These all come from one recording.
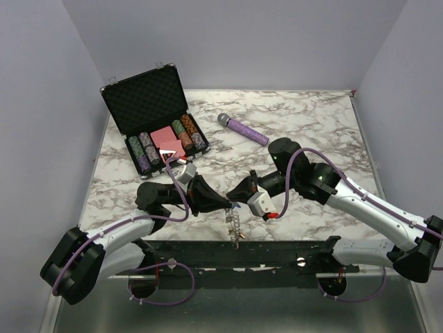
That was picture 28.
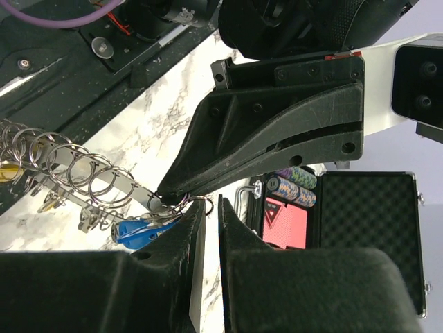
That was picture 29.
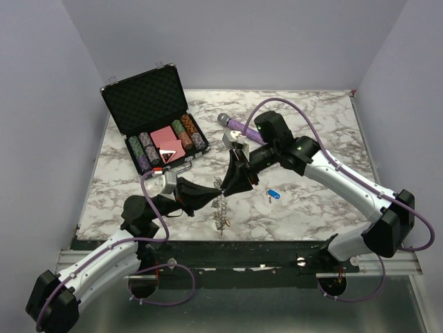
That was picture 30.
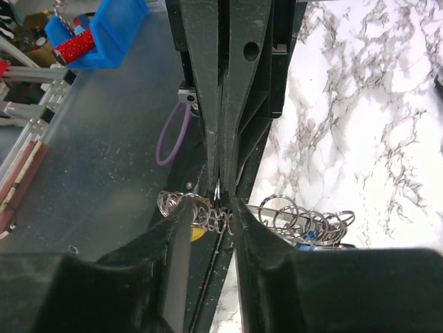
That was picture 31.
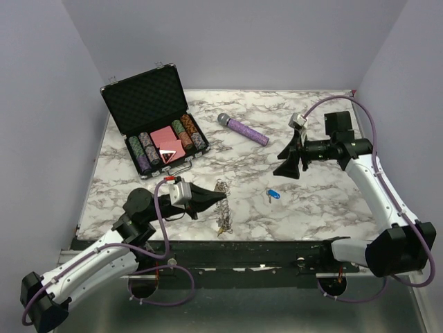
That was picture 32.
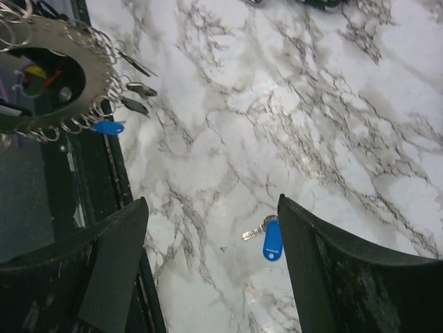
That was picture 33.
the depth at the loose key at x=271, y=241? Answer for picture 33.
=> 32.5 cm
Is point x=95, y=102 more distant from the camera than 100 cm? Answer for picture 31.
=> no
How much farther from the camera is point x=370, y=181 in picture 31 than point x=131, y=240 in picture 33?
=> 25.8 cm
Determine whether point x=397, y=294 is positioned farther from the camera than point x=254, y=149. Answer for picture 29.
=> no
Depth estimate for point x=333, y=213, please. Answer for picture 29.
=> 65.2 cm
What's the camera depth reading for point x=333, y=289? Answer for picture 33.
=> 7.7 cm
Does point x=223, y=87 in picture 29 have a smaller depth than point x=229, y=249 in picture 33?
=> yes
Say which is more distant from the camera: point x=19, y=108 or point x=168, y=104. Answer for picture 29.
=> point x=168, y=104
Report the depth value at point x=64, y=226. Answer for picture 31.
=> 51.5 cm
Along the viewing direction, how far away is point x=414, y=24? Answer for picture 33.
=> 33.1 cm
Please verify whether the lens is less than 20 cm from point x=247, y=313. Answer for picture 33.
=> no
